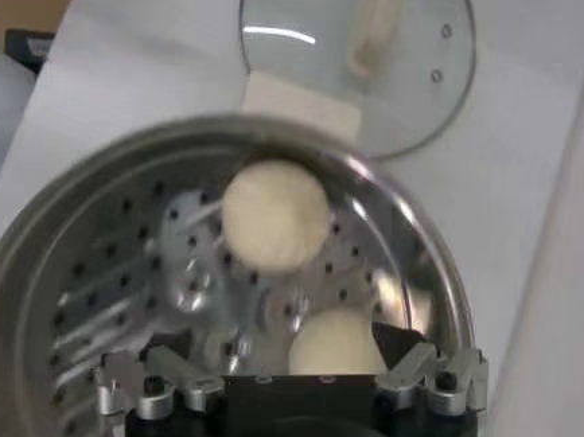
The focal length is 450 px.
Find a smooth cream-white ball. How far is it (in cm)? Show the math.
Pixel: (275, 201)
Edge pixels: (275, 160), (275, 272)
Apparent span = 272 − 160 = 112 px
Physical span ≈ 7.4 cm
Depth = focal length × physical span ÷ apparent span = 450 × 7.4 ÷ 112 = 29.7 cm
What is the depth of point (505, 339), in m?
0.525
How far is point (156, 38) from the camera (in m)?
0.467
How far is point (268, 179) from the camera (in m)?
0.287
